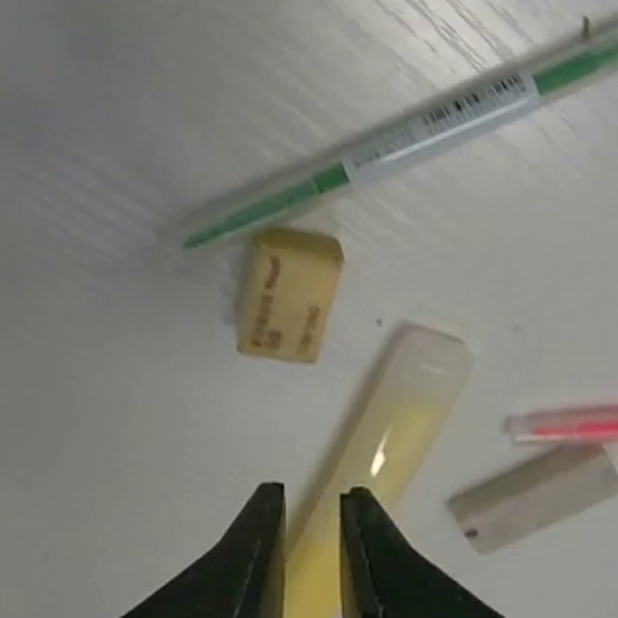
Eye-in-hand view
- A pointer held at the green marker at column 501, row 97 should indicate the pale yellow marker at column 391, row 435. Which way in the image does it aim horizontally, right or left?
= left
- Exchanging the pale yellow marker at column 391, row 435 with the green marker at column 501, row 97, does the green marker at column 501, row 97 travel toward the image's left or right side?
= left
